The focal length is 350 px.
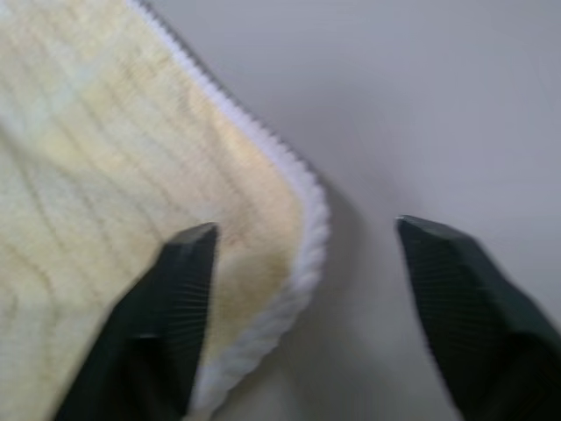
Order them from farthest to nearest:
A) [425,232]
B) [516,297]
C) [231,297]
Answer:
[231,297], [425,232], [516,297]

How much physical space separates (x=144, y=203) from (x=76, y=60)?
0.329 feet

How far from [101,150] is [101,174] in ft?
0.046

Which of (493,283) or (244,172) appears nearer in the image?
(493,283)

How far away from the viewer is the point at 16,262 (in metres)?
0.124

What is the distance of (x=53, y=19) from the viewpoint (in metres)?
0.202

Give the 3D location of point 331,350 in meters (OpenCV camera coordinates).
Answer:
(0.017, 0.043, 0.104)

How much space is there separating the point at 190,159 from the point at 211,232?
0.060 metres

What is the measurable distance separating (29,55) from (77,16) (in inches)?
1.54

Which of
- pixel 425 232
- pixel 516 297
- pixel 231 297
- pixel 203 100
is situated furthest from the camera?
pixel 203 100

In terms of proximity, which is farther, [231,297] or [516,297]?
[231,297]

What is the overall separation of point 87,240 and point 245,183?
2.45 inches

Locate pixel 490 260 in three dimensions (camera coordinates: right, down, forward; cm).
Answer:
(4.4, 1.0, 7.0)

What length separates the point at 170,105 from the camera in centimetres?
16.1

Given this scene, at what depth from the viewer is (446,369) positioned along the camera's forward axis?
2.95 inches

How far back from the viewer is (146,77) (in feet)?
0.553

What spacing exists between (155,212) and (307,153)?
6.6 cm

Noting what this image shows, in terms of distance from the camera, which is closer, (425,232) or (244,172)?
(425,232)

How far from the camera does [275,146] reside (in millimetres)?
149

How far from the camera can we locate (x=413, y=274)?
0.092 metres

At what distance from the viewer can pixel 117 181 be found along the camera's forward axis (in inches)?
5.54

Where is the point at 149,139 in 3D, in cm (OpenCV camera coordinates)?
(-5.6, -3.1, 15.1)

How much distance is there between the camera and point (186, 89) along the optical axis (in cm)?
16.7
